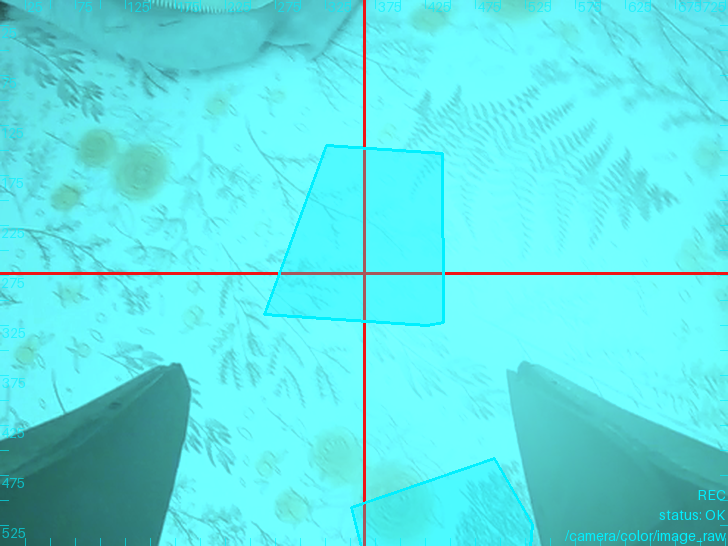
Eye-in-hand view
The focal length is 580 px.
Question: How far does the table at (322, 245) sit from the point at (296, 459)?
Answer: approximately 124 mm

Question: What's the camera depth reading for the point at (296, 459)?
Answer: approximately 312 mm

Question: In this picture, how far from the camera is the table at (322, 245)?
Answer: approximately 342 mm

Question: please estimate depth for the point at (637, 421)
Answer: approximately 99 mm

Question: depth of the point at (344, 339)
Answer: approximately 325 mm

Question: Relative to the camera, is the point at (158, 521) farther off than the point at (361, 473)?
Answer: no

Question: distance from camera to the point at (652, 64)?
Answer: approximately 337 mm

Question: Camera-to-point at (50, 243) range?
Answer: approximately 374 mm

